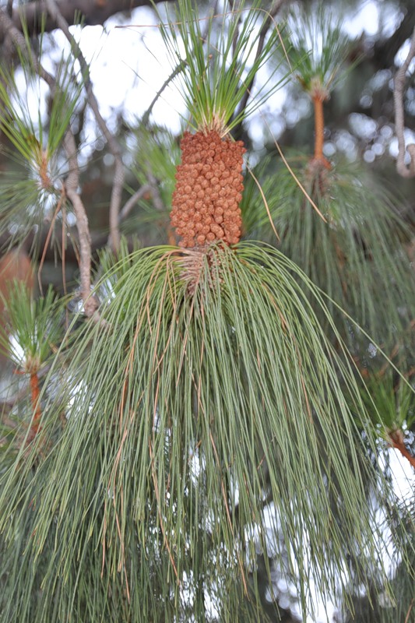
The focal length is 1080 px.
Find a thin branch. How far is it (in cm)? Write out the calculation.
Position in the image: (79, 225)
Edges: (68, 130), (92, 315)
Size in pixels = √((92 − 68)² + (315 − 130)²) = 187 px
Actual size ≈ 18.0 cm
Depth = focal length × actual size ÷ size in pixels = 1080 × 18.0 ÷ 187 = 104.0 cm
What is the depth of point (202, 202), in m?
0.969
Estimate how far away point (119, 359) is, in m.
0.930
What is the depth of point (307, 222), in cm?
115.2
